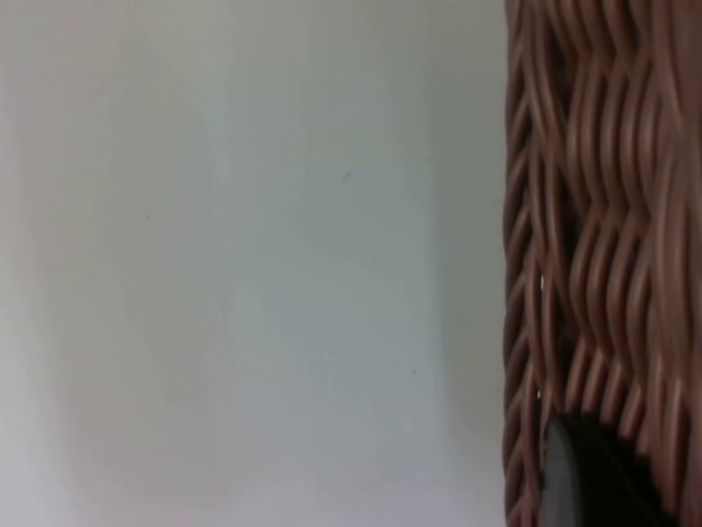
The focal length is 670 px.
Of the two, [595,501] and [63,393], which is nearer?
[595,501]

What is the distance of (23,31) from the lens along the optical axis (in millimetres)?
226

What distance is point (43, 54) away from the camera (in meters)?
0.229

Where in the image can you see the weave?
(593, 221)

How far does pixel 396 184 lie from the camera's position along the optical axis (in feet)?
0.946

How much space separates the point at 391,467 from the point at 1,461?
154mm

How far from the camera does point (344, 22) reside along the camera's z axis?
27.3 cm

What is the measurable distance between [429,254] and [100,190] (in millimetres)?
138

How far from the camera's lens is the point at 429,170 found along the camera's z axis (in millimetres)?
295

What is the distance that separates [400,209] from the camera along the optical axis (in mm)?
290

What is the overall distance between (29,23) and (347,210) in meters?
0.131

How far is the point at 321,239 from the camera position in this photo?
0.909ft

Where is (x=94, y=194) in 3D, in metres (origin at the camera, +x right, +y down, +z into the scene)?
(-0.092, -0.029, 0.240)

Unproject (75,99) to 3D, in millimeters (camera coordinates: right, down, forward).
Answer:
(-97, -61, 235)

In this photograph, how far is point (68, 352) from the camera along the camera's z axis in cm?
24.1

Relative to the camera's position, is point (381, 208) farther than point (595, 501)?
Yes

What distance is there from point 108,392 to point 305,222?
0.323 ft

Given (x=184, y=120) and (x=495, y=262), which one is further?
(x=495, y=262)
